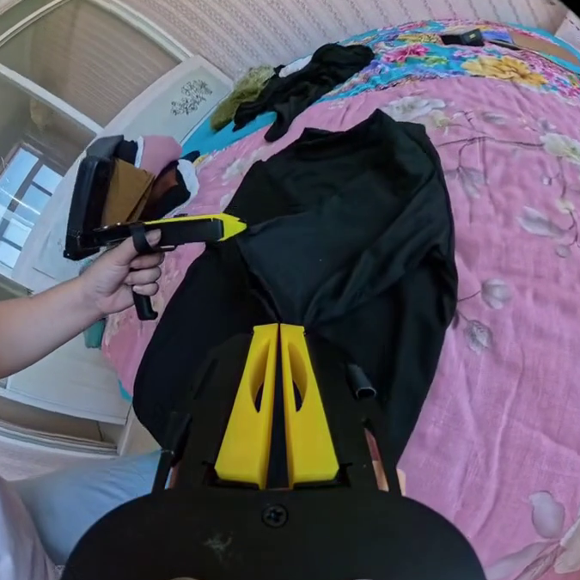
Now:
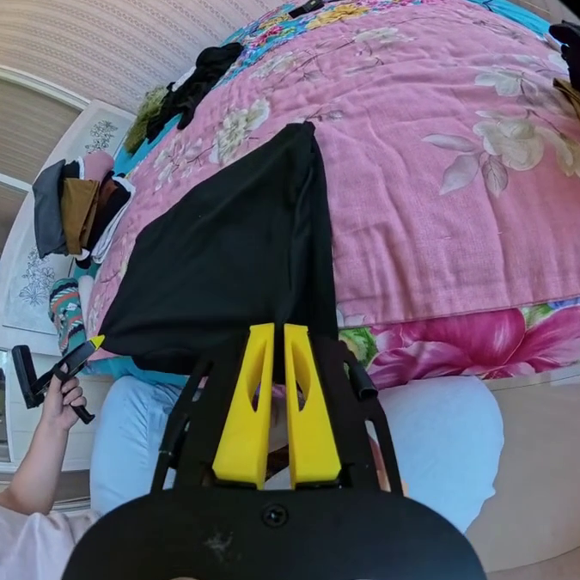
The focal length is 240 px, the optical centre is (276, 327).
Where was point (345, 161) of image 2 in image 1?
[438, 457]
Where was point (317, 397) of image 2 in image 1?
moved
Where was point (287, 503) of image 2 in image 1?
on the gripper
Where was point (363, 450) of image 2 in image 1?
on the gripper
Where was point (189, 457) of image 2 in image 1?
on the gripper
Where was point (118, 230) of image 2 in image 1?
hidden
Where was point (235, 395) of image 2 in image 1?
moved
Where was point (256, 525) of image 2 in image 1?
on the gripper
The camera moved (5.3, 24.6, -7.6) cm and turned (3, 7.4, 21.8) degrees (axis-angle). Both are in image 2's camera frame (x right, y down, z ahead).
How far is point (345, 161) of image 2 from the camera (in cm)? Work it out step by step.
Same point in image 1: (438, 457)
Lens distortion: too large to triangulate
Depth ~ 23.0 cm
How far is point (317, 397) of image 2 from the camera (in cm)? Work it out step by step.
Same point in image 1: it moved, so can't triangulate
Depth ~ 7.8 cm
